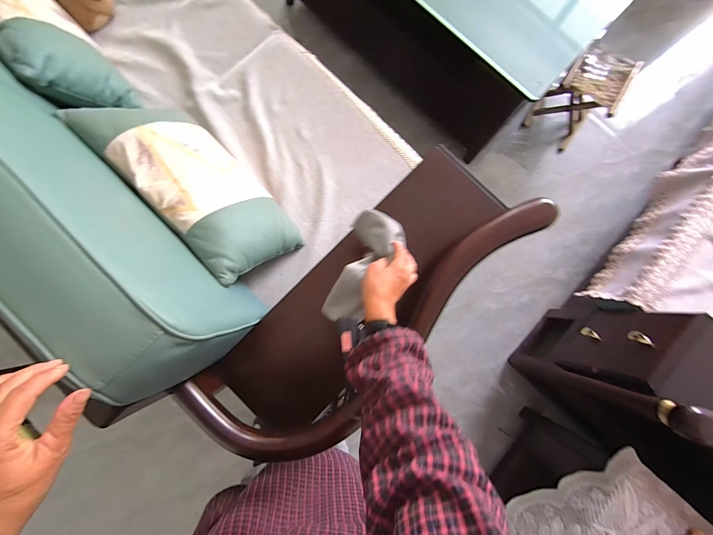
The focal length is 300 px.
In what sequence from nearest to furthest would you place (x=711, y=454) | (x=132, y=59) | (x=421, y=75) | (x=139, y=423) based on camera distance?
(x=711, y=454) < (x=132, y=59) < (x=139, y=423) < (x=421, y=75)

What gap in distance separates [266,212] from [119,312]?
0.452 meters

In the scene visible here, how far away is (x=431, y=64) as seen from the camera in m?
1.239

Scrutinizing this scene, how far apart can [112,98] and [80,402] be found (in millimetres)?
843

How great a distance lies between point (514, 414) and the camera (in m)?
1.237

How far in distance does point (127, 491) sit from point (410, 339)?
1322 millimetres

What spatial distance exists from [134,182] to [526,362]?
1352mm

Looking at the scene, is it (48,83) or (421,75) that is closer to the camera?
(48,83)

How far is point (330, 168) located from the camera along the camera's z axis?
89.1 centimetres

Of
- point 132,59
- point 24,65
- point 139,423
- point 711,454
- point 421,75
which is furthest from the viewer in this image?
point 421,75

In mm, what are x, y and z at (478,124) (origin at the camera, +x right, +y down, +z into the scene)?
(476, -557, 1172)

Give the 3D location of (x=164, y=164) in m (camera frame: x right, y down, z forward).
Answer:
(-0.422, -0.227, 0.660)

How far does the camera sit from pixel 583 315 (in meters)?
1.121

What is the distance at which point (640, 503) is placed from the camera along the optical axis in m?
0.755

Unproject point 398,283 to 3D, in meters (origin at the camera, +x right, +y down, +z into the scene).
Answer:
(0.066, 0.025, 0.471)

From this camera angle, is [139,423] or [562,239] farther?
[562,239]

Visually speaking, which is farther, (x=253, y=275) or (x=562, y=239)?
(x=562, y=239)

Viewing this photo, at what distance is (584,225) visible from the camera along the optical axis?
1.356 meters

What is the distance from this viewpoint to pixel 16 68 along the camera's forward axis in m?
0.631

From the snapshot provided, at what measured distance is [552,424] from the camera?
109.8 centimetres

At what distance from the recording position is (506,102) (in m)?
1.028

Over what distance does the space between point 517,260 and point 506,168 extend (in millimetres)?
413

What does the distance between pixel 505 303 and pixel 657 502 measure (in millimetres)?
700
